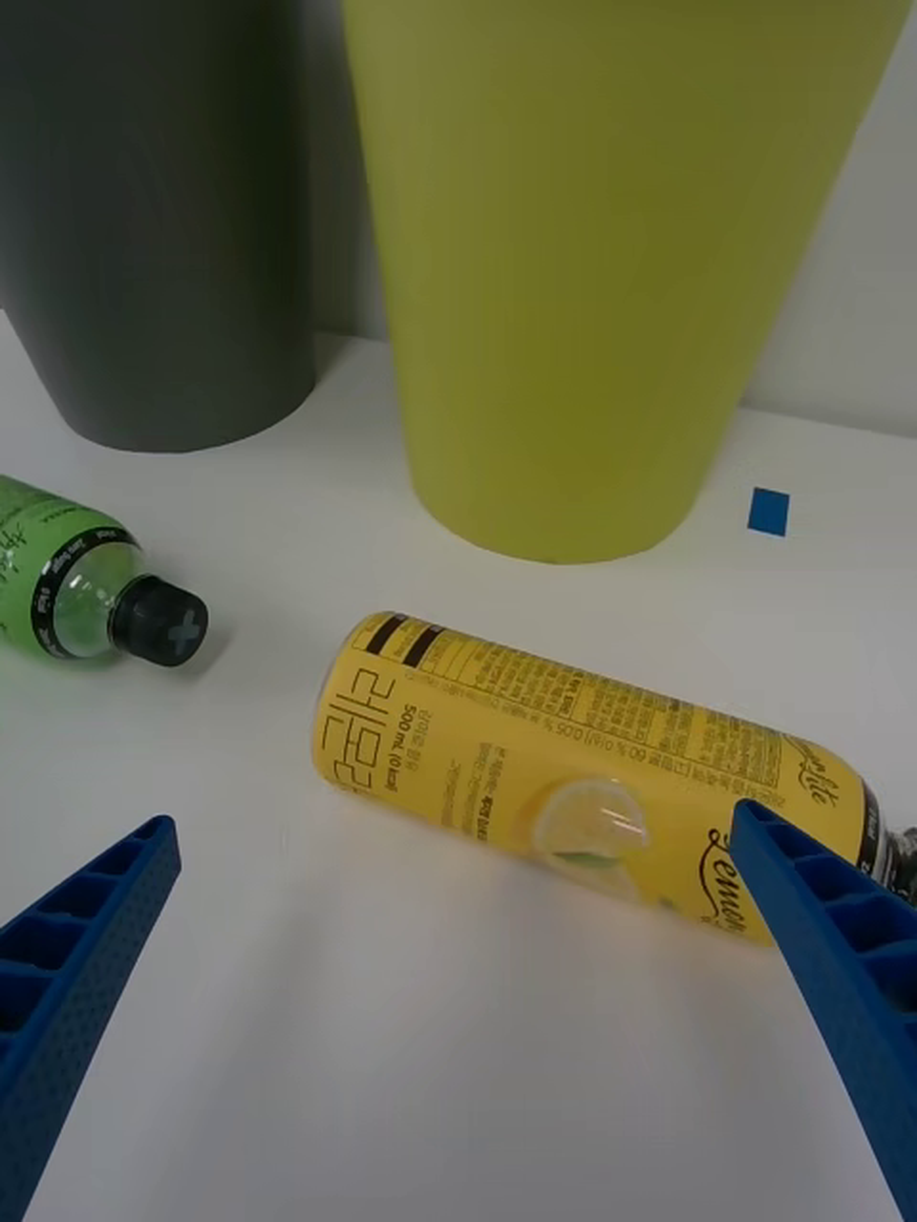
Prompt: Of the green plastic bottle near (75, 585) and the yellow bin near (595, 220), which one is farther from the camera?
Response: green plastic bottle

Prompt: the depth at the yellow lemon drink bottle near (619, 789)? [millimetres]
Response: 213

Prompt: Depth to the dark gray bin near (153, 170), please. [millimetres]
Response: 311

